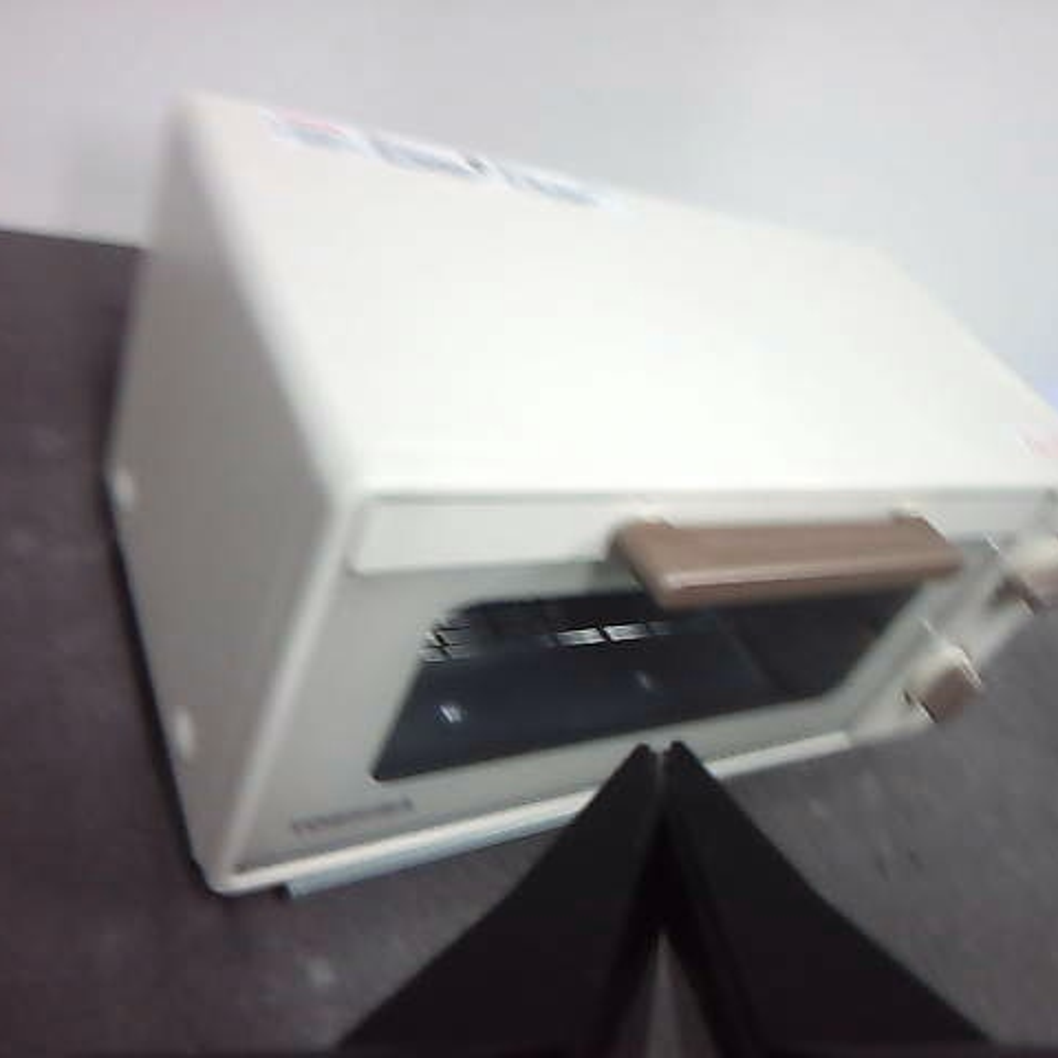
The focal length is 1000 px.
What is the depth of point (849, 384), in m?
0.389
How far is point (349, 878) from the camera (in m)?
0.373
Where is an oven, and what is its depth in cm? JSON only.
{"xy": [558, 441], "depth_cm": 27.1}
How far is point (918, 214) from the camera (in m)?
0.920
